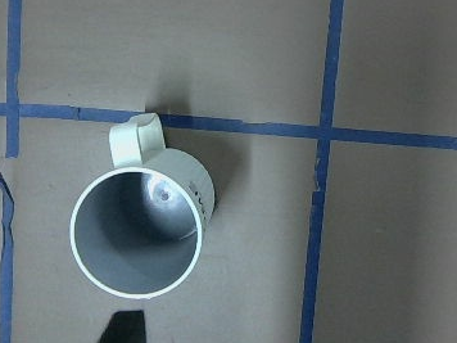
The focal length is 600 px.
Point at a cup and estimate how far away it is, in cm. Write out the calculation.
Pixel: (140, 219)
Edge pixels: (108, 292), (175, 149)
Apparent size = √((175 − 108)² + (292 − 149)²) = 158 px
Real size ≈ 11.4 cm
Distance = focal length × real size ÷ apparent size = 600 × 11.4 ÷ 158 = 43.3 cm
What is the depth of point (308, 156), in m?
0.462
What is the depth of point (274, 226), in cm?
46.8
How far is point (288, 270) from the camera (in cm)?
47.2
